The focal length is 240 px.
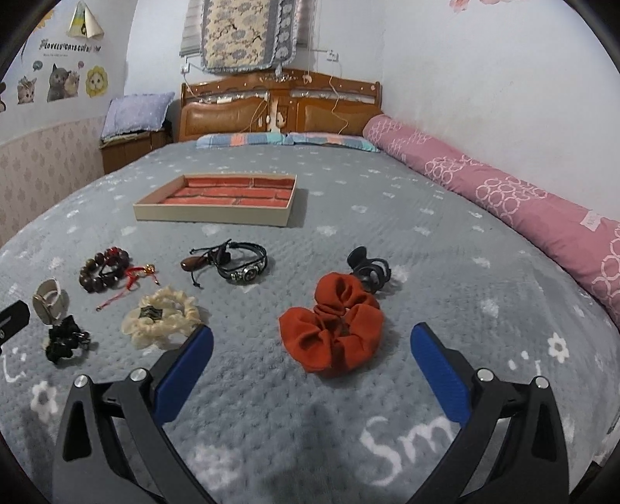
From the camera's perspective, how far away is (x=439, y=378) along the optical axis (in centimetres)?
7.8

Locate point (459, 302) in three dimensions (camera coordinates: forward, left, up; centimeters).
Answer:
(25.6, -19.0, -6.1)

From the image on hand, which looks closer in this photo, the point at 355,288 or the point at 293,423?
the point at 293,423

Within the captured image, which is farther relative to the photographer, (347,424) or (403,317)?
(403,317)

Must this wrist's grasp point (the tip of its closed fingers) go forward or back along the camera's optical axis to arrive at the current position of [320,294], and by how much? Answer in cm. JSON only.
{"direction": "forward", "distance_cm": 8.2}

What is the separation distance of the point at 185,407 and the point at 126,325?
0.111m

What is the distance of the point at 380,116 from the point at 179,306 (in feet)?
6.491

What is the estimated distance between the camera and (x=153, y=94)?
4.609 feet

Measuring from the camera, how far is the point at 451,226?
47.1cm

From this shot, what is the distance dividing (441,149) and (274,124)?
1.327 metres

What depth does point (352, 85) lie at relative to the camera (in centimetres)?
172.5

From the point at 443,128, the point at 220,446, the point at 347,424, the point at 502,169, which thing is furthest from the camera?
the point at 443,128

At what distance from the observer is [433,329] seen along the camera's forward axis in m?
0.219

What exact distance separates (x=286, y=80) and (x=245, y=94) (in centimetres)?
36.8

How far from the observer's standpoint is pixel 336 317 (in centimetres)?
20.2

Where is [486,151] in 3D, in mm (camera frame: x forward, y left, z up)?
(812, -820, 483)

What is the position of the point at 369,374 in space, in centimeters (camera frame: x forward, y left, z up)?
(17.7, -4.9, -10.0)

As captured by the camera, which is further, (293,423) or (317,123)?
(317,123)

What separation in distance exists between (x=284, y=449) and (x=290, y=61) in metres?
2.153

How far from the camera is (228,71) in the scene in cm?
150.8

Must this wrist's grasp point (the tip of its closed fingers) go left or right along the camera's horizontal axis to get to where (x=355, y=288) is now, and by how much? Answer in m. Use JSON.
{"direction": "right", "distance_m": 0.040}

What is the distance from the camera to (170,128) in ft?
5.363

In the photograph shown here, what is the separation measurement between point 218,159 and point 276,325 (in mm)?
1017

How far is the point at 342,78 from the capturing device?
5.592 ft

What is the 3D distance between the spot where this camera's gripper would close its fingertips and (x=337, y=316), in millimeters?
79

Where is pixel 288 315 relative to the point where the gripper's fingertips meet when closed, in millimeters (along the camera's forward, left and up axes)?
(69, 20, -15)

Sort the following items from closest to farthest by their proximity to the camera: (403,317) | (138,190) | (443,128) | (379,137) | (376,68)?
(403,317) → (138,190) → (443,128) → (379,137) → (376,68)
